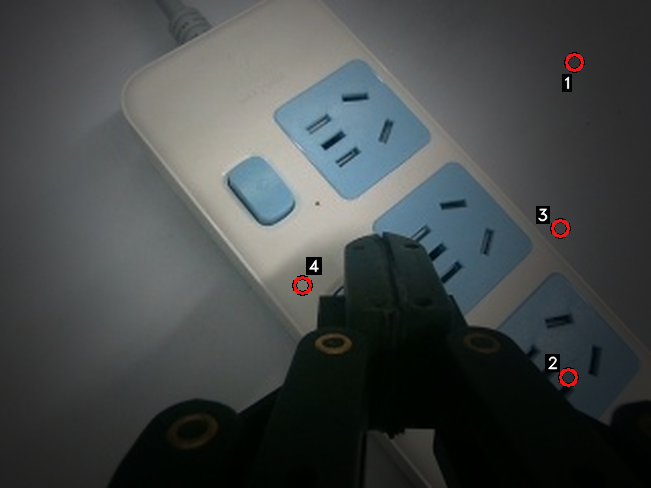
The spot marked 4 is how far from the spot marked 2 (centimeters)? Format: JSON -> {"result_cm": 7.5}
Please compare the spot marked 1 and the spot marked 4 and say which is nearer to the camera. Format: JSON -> {"result": "spot marked 4"}
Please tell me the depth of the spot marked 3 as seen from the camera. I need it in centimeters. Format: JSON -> {"result_cm": 15.8}
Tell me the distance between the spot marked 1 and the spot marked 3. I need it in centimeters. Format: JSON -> {"result_cm": 7.5}
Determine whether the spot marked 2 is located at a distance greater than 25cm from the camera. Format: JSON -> {"result": false}
